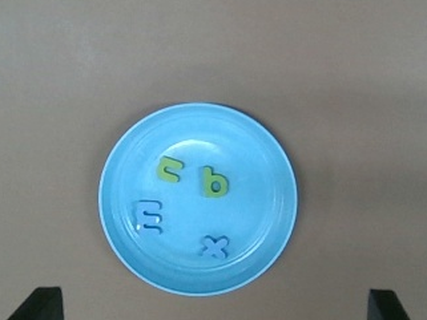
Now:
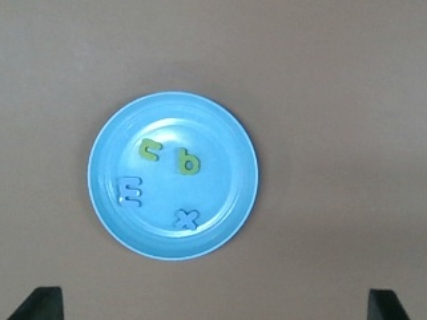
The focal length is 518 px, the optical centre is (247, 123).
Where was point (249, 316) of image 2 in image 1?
out of view
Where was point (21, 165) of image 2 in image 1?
[22, 190]
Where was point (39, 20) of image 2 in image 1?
[32, 20]
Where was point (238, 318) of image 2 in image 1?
out of view
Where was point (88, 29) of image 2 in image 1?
[91, 29]
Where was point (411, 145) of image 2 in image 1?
out of view
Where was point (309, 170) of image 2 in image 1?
[355, 187]
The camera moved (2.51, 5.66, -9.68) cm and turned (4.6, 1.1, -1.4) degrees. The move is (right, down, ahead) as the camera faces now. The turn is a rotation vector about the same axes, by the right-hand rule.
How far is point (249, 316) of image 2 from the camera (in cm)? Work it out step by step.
Same point in image 1: out of view, so can't triangulate
Depth by eye ≈ 63.9 cm
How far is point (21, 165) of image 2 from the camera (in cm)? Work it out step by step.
Same point in image 1: (22, 190)
Lens distortion: small
With the camera's turn undone = (22, 190) rotated by (-4.6, -1.1, 1.4) degrees = (5, 228)
Disparity in y = 228 − 165 = 63 px
Pixels from centre = 228 − 123 = 105 px
Depth = (focal length × move down − pixels from centre × move ahead) / disparity = (518 × 5.66 − 105 × (-9.68)) / 63 = (2931.88 − (-1016.4)) / 63 = 3948.28 / 63 = 62.7 cm
